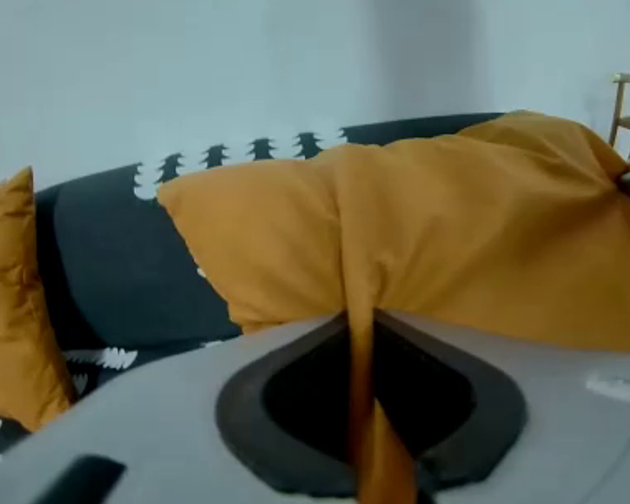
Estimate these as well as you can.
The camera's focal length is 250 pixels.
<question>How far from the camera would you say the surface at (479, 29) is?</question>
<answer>The depth of the surface at (479, 29) is 25.6 centimeters.</answer>
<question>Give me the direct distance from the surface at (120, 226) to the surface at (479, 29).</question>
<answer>Taking depth into account, the surface at (120, 226) and the surface at (479, 29) are 65.3 centimeters apart.</answer>
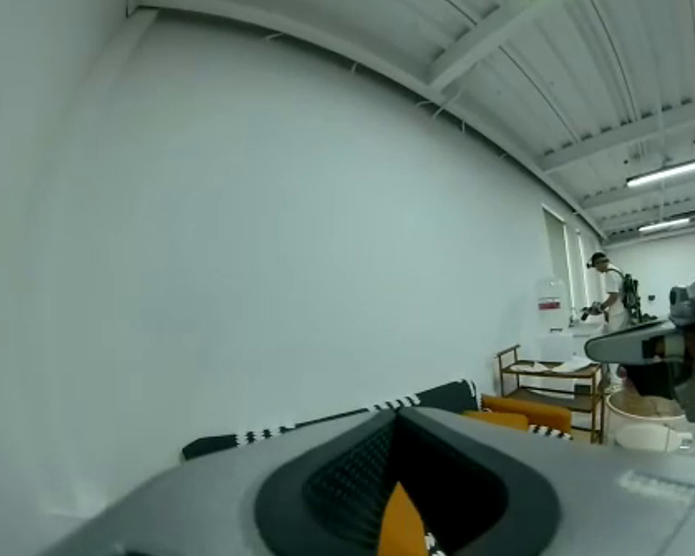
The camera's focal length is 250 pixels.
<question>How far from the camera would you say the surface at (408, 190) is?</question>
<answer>The depth of the surface at (408, 190) is 148.9 centimeters.</answer>
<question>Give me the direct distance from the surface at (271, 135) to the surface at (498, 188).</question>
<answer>Taking depth into account, the surface at (271, 135) and the surface at (498, 188) are 199.4 centimeters apart.</answer>
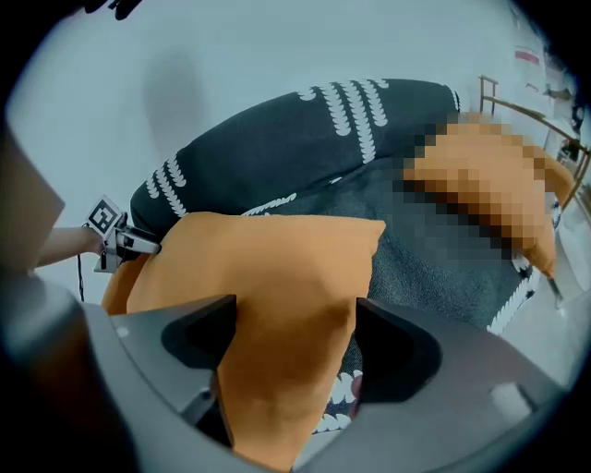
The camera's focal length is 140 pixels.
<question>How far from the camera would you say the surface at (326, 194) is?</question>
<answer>The depth of the surface at (326, 194) is 36.9 centimeters.</answer>
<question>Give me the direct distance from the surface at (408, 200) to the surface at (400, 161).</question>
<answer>Taking depth into account, the surface at (408, 200) and the surface at (400, 161) are 20.7 centimeters apart.</answer>
